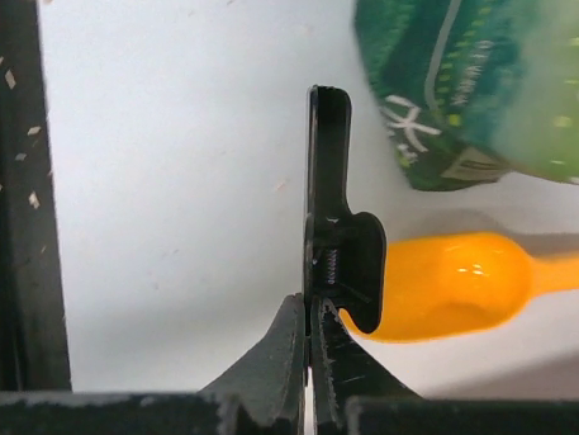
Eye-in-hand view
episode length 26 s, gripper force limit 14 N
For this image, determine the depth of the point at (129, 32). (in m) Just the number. 0.299
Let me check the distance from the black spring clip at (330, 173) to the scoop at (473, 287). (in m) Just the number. 0.196
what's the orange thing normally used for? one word Scooping
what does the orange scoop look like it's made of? Smooth, shiny plastic
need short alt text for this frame A black clip-like object in front of an orange scoop and a green bag on a white surface.
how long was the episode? The episode was 26 s long.
